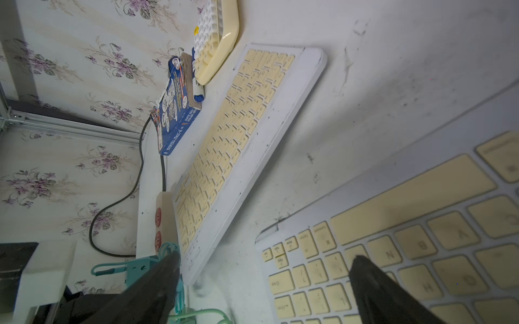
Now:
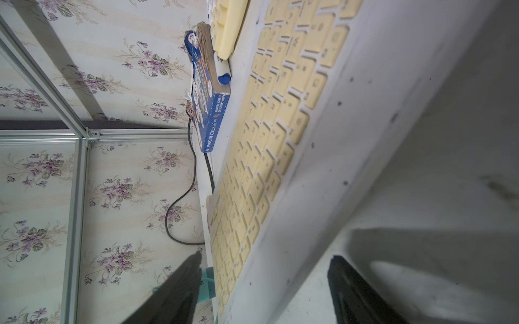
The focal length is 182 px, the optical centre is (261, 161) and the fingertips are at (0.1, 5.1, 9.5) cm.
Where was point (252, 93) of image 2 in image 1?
[226, 108]
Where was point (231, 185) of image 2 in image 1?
[199, 178]
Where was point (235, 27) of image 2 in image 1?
[215, 67]
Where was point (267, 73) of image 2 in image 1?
[237, 99]
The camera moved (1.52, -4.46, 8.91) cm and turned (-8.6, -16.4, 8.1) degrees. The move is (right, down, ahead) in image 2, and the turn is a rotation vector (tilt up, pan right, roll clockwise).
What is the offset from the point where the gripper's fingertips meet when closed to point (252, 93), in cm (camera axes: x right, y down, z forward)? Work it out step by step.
In image 1: (226, 108)
Lens distortion: small, but non-square pixels can throw off triangulation
Depth ≈ 14.2 cm
Right of the camera ≈ -0.7 cm
Down from the camera ≈ -5.0 cm
Offset = (right, down, depth) − fingertips = (-0.7, -5.0, 14.2) − (0.1, 5.1, 9.5) = (-0.8, -10.1, 4.7) cm
Between the fingers? no
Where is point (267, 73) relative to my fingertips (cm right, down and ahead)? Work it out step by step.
In image 1: (237, 99)
Lens distortion: small, but non-square pixels can throw off triangulation
Depth ≈ 12.3 cm
Right of the camera ≈ 0.4 cm
Down from the camera ≈ -5.6 cm
Offset = (right, down, depth) − fingertips = (0.4, -5.6, 12.3) − (0.1, 5.1, 9.5) = (0.3, -10.7, 2.8) cm
Between the fingers? no
